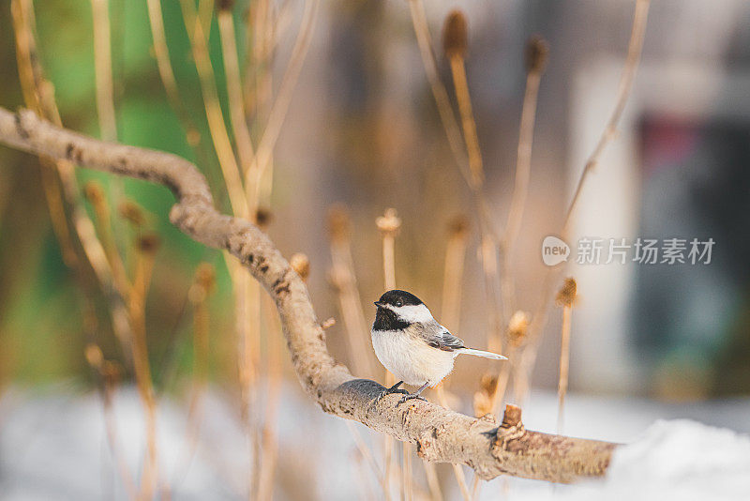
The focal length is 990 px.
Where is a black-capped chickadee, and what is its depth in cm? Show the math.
Location: (414, 343)
Opposite edges: (375, 301), (445, 375)
Size in pixels = sqrt((445 - 375)^2 + (375 - 301)^2) = 102 px
True size: about 7.8 cm
Distance = focal length * true size / size in pixels = 990 * 7.8 / 102 = 75.7 cm
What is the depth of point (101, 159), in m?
1.116
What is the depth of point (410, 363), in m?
0.746
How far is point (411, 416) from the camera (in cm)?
73.8
